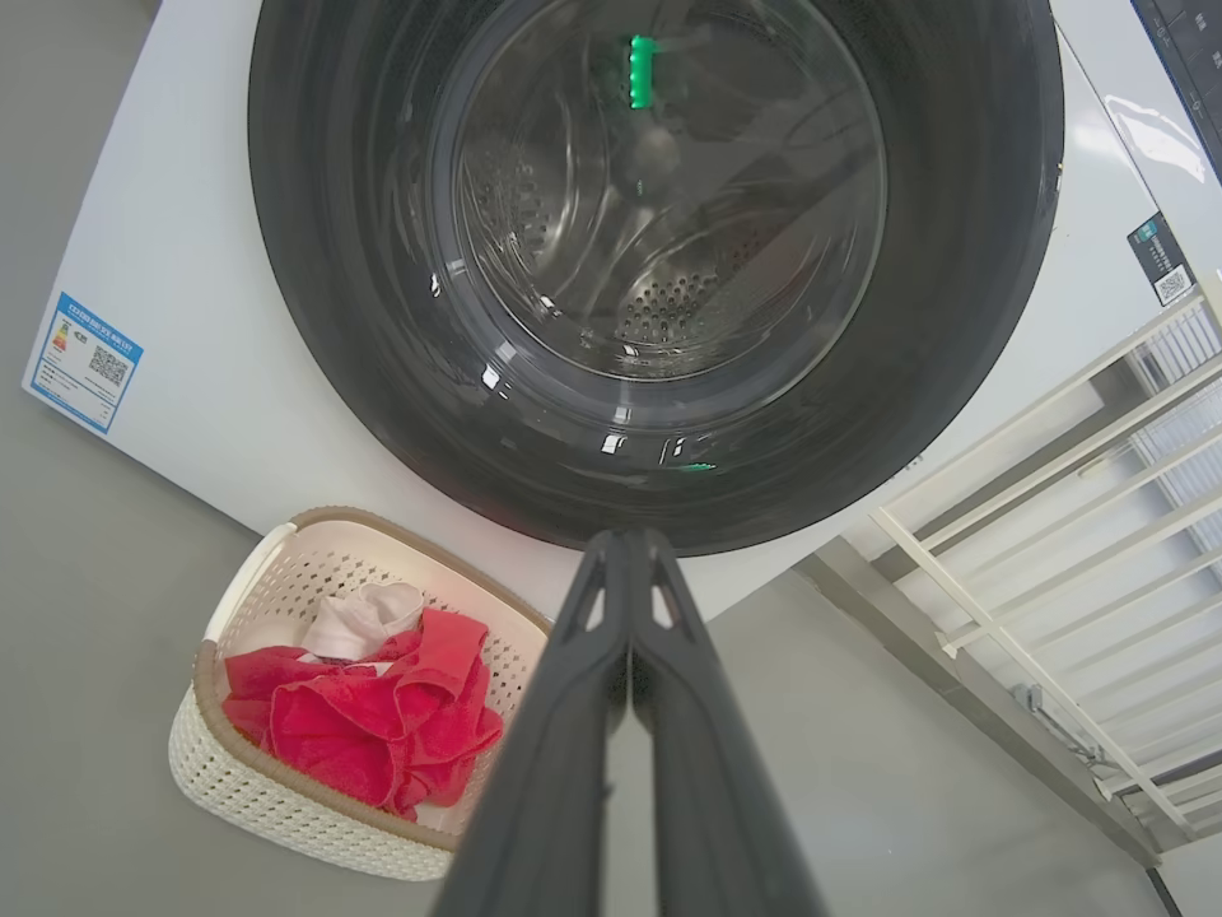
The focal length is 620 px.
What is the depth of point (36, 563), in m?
0.460
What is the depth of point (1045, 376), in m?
0.462
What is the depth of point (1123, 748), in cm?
209.0
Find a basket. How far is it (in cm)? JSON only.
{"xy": [330, 552], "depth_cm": 53.8}
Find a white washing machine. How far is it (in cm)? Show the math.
Location: (788, 297)
Endpoints: (45, 308), (1160, 308)
Apparent span = 1160 - 45 = 1115 px
Physical span ~ 83.3 cm
Depth = focal length * physical span / apparent span = 620 * 83.3 / 1115 = 46.3 cm
